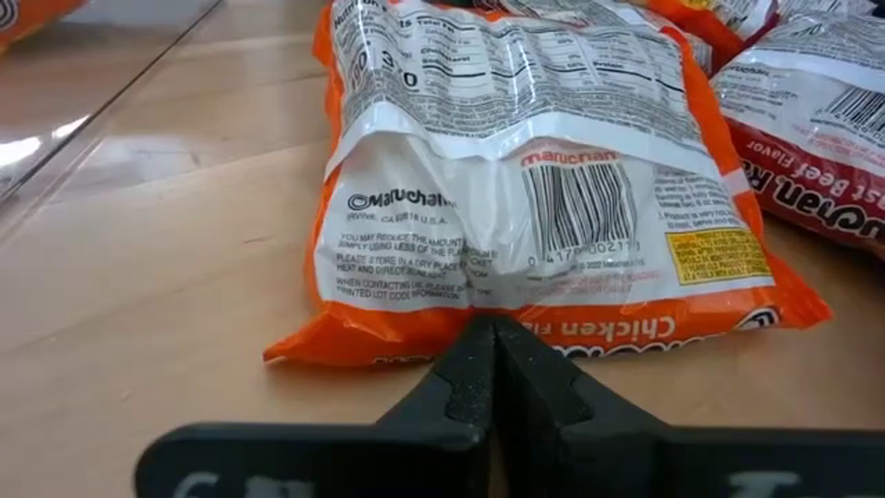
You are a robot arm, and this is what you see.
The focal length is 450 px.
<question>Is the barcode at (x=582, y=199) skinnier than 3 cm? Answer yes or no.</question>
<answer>yes</answer>
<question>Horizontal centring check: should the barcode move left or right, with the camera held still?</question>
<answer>left</answer>
